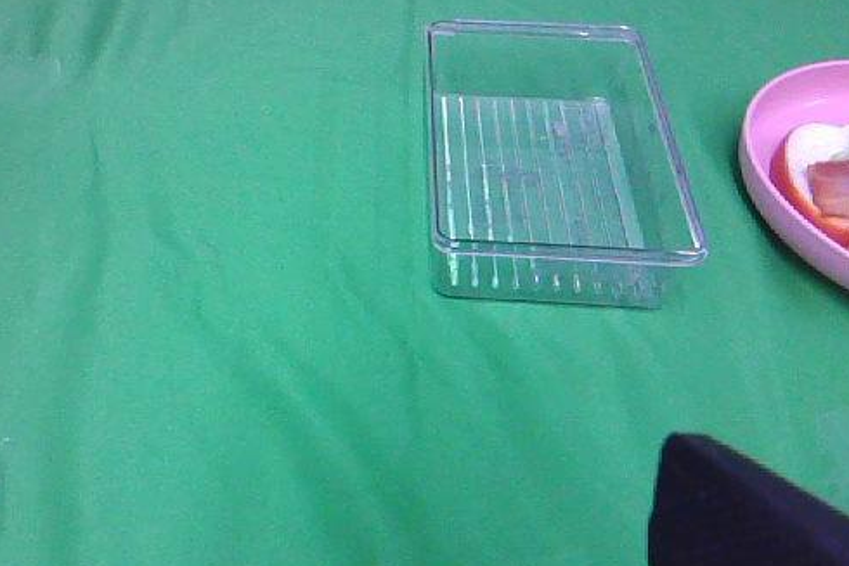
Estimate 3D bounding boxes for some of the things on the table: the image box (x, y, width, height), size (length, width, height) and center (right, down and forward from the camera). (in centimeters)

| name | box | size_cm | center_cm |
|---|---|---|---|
| wire dish rack | [428, 23, 277, 285] | [18.8, 13.1, 4.2] | [6.8, -7.4, 51.3] |

